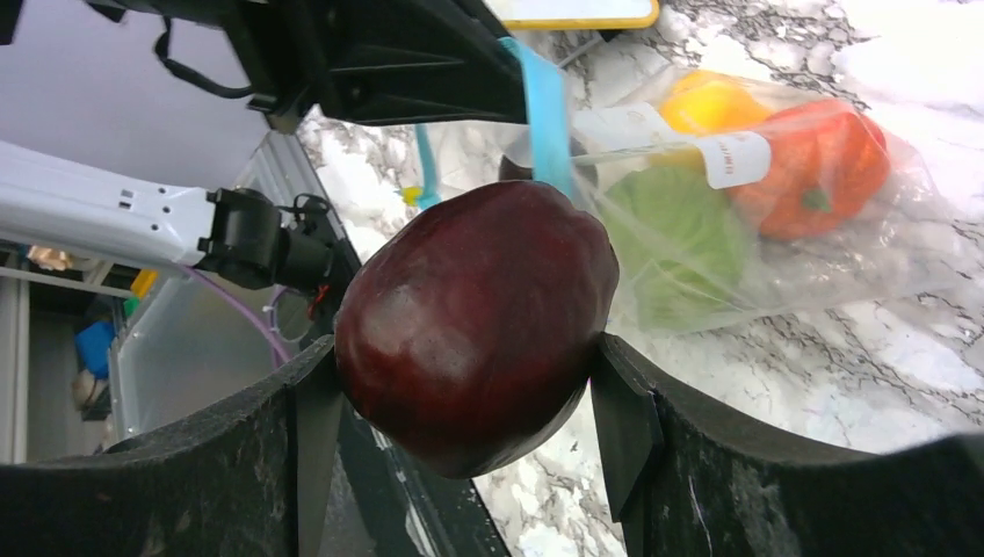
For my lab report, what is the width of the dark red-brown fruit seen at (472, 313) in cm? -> 6.1 cm
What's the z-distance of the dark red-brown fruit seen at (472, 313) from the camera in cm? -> 11.0 cm
